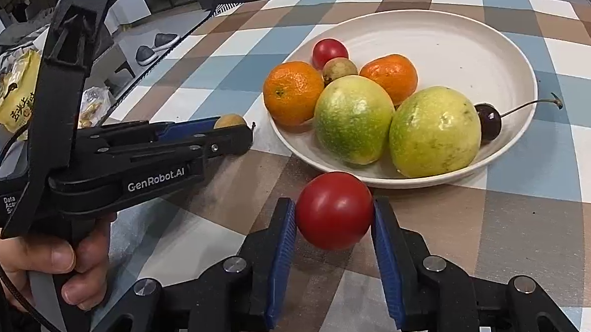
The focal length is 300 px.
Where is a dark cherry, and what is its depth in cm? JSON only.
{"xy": [490, 116], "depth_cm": 17.9}
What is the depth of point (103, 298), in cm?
16.2
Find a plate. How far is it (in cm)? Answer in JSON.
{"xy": [454, 51], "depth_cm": 27.0}
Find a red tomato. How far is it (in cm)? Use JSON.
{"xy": [336, 212], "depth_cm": 11.5}
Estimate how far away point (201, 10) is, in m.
2.732
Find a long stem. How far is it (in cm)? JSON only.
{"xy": [556, 101], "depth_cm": 19.6}
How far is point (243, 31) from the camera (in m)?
0.431
